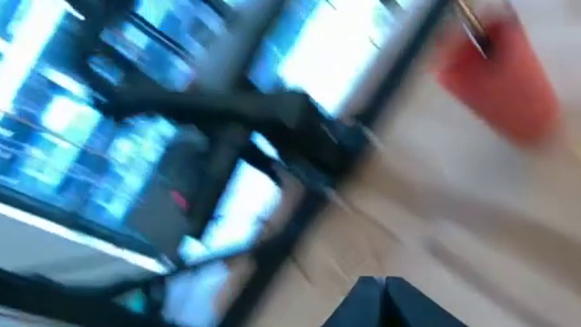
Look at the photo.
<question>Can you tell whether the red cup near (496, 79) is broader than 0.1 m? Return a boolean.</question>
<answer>False</answer>
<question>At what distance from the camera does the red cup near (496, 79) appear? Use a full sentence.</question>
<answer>The estimated depth of the red cup near (496, 79) from the camera is 34.6 cm.</answer>
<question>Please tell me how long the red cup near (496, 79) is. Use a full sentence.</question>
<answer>At its longest, the red cup near (496, 79) measures roughly 11.1 cm.</answer>
